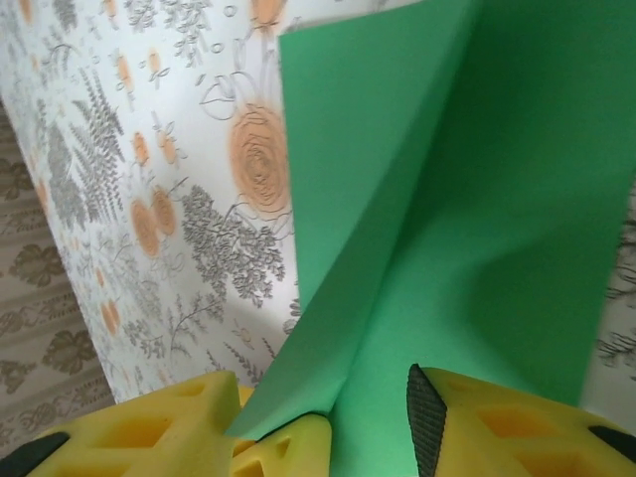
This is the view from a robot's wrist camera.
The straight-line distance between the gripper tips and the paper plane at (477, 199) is 5.7 cm.
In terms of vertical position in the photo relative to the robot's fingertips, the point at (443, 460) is further down.
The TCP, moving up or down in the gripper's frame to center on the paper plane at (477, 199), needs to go 4.1 cm up.
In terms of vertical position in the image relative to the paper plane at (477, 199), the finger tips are further down.
